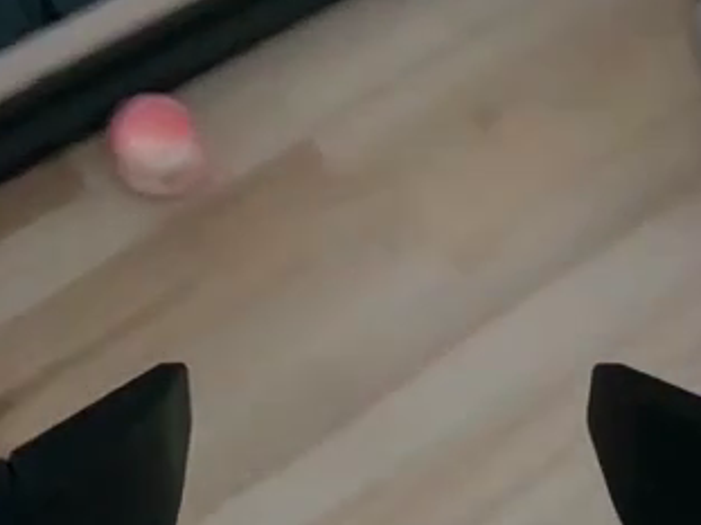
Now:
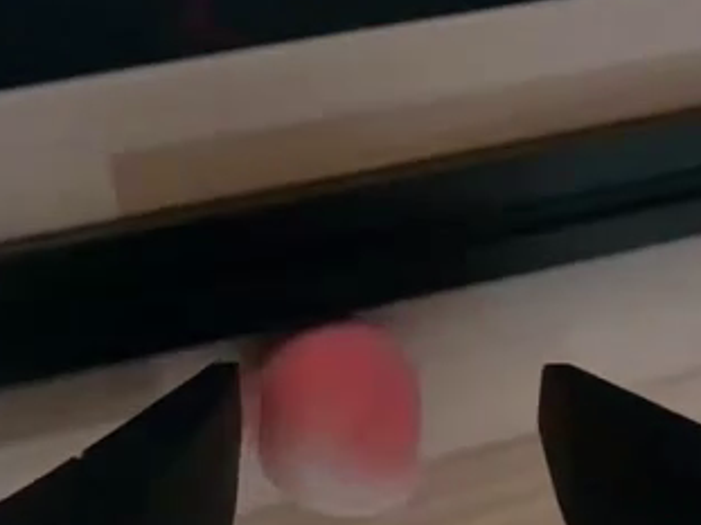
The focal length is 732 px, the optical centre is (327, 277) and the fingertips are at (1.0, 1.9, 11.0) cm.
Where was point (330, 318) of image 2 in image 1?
[136, 93]
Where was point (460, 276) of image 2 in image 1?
[216, 51]
